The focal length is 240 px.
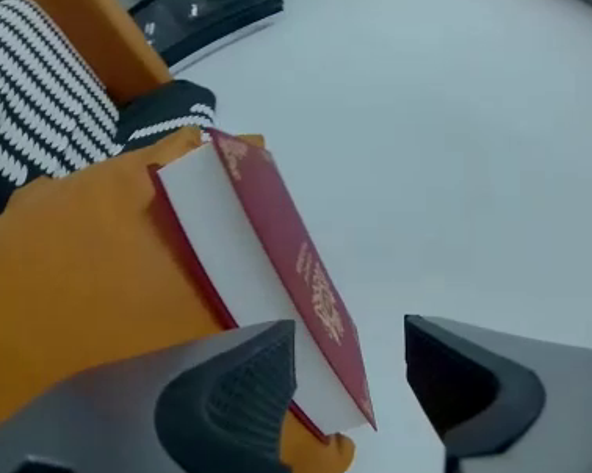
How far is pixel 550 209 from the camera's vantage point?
0.889 feet

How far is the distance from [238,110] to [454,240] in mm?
680

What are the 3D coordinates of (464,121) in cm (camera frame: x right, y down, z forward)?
(36.3, -24.8, 39.2)

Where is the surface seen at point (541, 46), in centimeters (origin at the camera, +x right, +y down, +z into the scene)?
(77.0, -60.1, 34.8)

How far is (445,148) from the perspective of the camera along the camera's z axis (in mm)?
392

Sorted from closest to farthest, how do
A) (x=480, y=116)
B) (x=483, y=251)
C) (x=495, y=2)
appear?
(x=483, y=251)
(x=480, y=116)
(x=495, y=2)

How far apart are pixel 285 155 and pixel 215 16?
945 mm

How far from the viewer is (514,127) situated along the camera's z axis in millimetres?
339

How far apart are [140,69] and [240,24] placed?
27.36 inches

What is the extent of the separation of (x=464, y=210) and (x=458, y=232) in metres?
0.045

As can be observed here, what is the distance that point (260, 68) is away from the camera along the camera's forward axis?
736 millimetres

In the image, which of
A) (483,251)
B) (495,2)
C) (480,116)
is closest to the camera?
(483,251)

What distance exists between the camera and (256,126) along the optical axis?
610 millimetres

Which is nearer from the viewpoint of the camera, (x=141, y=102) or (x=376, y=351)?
(x=376, y=351)

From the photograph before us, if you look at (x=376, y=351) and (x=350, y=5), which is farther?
(x=350, y=5)

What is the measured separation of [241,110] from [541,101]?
2.750ft

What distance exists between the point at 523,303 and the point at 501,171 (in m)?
0.248

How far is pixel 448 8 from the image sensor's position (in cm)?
55.1

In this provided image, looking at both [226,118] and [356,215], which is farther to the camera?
[226,118]

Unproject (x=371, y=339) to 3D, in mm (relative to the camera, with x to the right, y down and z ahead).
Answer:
(108, 158, 337)

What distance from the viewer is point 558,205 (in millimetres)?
265

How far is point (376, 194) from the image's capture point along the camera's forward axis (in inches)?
16.40

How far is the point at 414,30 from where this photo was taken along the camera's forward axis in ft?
1.830
